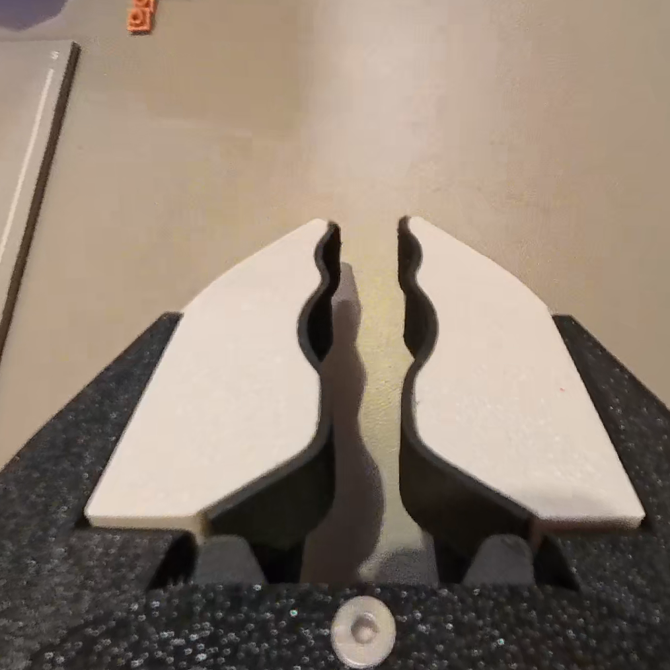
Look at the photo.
> From the camera, how far is the point at x=587, y=105? Round it.
Depth: 16 cm.
> Tell me whether the point at x=328, y=48 is closer to the camera than the point at x=267, y=608.
no
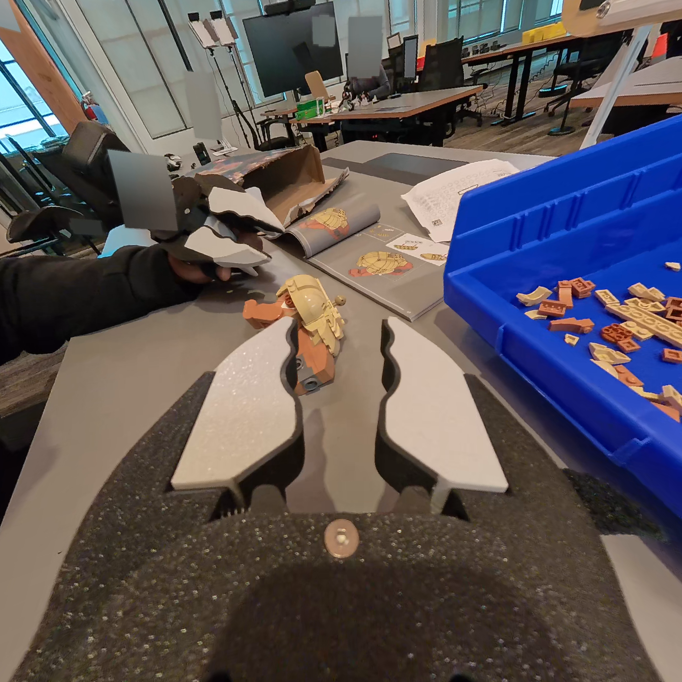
> From the camera, how far is the point at x=298, y=357? Round it.
Depth: 22 cm.
> Tell me whether the point at x=652, y=141 is closer to the camera than the point at x=535, y=5.
yes
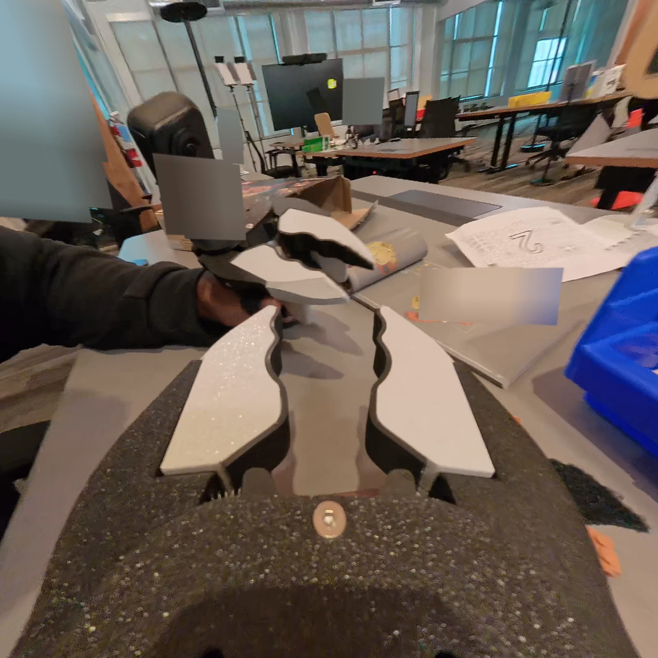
> From the camera, how far is the point at x=443, y=389? Round it.
Depth: 8 cm.
> Tell me whether the point at x=546, y=336 is closer to the camera than the point at x=274, y=511.
no
